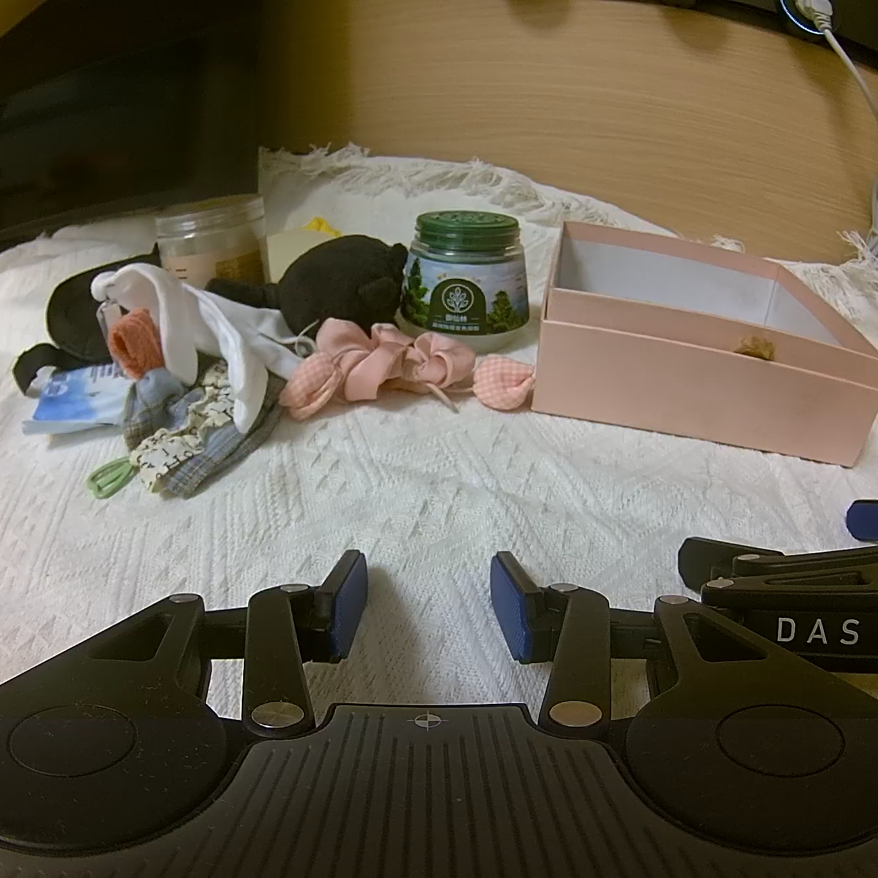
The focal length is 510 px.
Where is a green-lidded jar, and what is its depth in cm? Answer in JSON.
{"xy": [465, 276], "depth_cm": 28.6}
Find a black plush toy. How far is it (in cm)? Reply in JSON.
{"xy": [343, 281], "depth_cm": 28.2}
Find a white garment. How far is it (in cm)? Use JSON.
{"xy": [202, 337], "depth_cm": 23.1}
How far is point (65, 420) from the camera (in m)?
0.223
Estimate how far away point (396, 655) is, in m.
0.141
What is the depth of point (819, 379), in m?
0.197
